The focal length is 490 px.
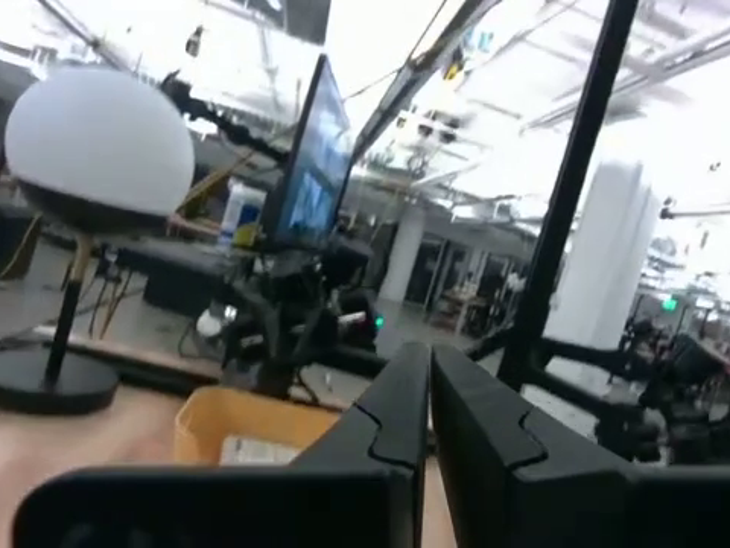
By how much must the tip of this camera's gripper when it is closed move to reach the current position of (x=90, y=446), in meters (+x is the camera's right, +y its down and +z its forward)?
(-0.300, 0.160, 0.410)

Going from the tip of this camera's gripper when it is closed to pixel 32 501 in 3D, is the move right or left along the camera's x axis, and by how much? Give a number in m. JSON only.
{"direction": "left", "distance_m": 0.038}

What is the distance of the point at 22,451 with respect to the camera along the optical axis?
1.566 feet

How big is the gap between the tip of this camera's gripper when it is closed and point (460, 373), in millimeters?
22

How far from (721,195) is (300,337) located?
5035 millimetres

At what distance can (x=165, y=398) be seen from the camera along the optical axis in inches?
26.82

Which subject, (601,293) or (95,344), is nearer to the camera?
(95,344)

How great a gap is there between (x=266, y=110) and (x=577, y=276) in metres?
3.138

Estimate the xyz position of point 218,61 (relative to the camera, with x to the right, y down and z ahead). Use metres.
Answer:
(-1.332, -1.928, 4.531)

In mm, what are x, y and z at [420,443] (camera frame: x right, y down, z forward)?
(7, 22, 63)

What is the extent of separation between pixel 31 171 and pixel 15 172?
1.4 cm

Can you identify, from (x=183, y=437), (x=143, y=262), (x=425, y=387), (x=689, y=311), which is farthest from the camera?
(x=689, y=311)

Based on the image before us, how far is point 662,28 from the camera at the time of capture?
293.5cm

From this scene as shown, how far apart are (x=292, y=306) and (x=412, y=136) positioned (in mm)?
4365

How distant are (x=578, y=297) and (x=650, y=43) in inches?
68.42

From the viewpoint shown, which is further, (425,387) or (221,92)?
(221,92)

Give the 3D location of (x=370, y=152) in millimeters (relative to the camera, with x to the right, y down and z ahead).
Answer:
(56, -1192, 4883)

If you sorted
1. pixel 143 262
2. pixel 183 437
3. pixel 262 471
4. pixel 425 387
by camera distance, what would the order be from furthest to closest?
pixel 143 262 → pixel 183 437 → pixel 425 387 → pixel 262 471

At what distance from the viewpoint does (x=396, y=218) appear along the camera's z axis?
16.009 feet

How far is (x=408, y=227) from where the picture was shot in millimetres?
4860

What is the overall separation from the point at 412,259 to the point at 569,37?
7.678 feet

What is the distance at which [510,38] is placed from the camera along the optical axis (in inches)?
132.37

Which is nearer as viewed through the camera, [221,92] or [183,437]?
[183,437]

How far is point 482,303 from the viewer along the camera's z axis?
4.721 metres

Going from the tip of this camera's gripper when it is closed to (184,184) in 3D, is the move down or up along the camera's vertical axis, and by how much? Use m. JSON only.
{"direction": "up", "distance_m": 0.130}

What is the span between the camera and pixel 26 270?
356.8cm

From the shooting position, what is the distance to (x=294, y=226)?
1.030m
